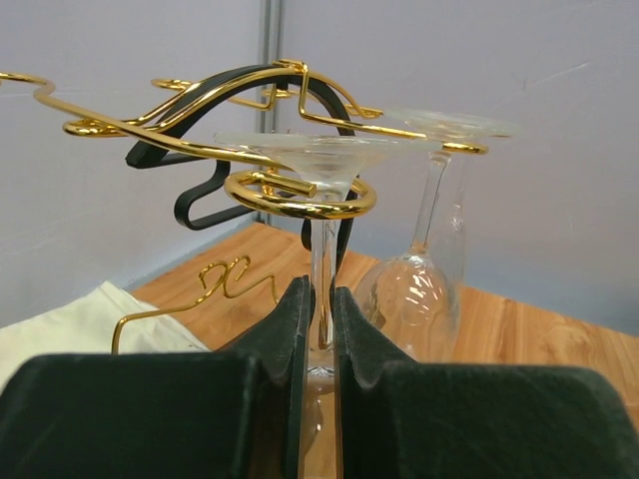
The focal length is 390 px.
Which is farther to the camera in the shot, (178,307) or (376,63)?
(376,63)

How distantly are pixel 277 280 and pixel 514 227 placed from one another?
1.232 ft

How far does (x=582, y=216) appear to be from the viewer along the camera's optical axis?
0.56m

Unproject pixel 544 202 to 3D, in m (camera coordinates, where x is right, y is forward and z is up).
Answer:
(0.326, 0.576, 0.061)

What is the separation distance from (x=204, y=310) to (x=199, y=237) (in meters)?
0.20

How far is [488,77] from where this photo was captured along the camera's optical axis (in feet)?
1.81

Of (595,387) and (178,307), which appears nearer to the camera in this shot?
(595,387)

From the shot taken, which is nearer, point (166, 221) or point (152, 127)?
point (152, 127)

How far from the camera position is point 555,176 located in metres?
0.56

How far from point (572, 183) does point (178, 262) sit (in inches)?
23.29

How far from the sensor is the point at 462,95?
0.57 m

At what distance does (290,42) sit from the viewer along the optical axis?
0.65 m

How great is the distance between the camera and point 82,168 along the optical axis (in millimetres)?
433

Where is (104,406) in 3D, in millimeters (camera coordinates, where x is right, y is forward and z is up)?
(-18, 31, -13)

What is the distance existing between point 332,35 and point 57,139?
42.8 centimetres

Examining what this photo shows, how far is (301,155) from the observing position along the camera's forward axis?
0.12 metres

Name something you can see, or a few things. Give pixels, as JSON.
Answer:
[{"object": "wine glass rack", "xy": [149, 125]}]

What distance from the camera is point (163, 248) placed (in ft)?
1.91
